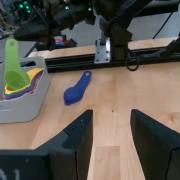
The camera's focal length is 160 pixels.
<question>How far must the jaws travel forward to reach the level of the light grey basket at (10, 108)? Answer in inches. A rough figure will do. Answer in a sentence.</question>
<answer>The gripper's remaining advance to be level with the light grey basket at (10, 108) is 9 inches.</answer>
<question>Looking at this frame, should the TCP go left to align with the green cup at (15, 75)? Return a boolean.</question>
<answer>True</answer>
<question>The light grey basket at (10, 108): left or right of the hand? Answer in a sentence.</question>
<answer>With the gripper as reference, the light grey basket at (10, 108) sits to the left.</answer>
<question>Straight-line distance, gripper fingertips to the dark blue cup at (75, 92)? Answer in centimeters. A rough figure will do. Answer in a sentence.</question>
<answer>Right now, the dark blue cup at (75, 92) is 33 centimeters from the gripper tips.</answer>
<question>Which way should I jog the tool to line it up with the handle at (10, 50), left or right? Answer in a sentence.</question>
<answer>Relative to the gripper, the handle at (10, 50) is on the left.</answer>
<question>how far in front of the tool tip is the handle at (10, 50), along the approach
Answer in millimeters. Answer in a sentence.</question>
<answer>Along where the gripper points, the separation between its tips and the handle at (10, 50) is 264 millimeters.</answer>
